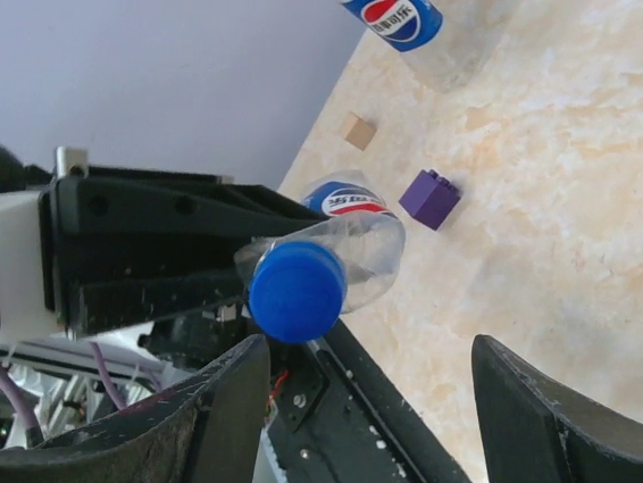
Input: If the gripper sweeps from the far left of the camera view to the far right, does it pass the purple cube at x=432, y=196 after or before passing its current position?
Output: after
Input: Treating the picture as a map oriented with south at the top, which is further south: the bottle at x=439, y=48 or the purple cube at x=432, y=196?
Output: the bottle
Input: After a top-bottom mirror of this image, would the purple cube at x=432, y=196 sit in the left or right half?
Output: right
Input: With scissors working down from the picture's top, which of the purple cube at x=432, y=196 or the bottle at x=439, y=48 do they reach first?
Output: the bottle
